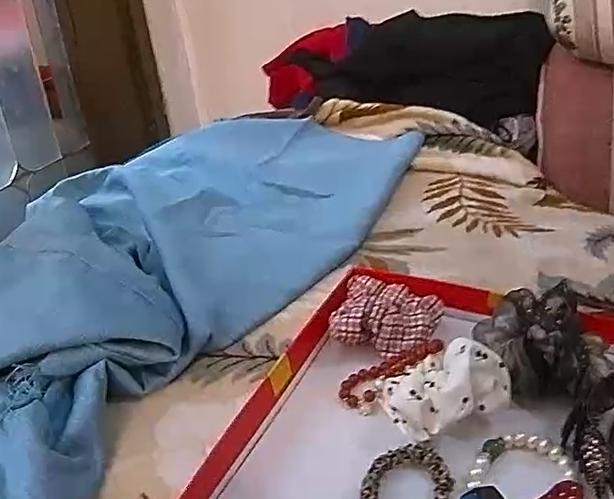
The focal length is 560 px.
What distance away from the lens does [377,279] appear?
0.445m

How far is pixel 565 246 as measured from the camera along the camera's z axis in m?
0.549

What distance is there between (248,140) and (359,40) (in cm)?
31.8

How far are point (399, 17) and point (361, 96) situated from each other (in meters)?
0.177

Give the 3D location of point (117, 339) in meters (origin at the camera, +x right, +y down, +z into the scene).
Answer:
(-0.129, 0.061, 0.364)

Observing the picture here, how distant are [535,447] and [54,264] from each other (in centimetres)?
40.1

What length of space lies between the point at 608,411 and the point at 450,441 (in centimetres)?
9.9

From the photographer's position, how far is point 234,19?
1.195 metres

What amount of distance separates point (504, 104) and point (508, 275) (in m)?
0.391

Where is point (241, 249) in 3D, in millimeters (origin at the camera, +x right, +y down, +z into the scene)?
(-61, 0, 526)

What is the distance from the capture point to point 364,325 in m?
0.385

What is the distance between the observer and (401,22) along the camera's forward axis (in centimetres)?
90.1

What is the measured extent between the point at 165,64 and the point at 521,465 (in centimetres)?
120.5

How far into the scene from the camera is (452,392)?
0.946 ft

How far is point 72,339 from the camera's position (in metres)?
0.350

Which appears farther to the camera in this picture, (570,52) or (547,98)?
(547,98)

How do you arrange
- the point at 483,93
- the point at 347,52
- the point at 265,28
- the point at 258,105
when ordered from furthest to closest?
the point at 258,105 → the point at 265,28 → the point at 347,52 → the point at 483,93

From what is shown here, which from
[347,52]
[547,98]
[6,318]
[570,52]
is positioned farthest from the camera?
[347,52]

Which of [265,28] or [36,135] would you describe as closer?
[36,135]

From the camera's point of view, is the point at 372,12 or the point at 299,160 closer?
the point at 299,160

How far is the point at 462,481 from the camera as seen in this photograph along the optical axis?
0.943ft

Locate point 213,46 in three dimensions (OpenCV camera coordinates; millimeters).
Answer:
(-207, -485, 1261)

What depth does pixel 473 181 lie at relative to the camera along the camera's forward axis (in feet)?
2.244
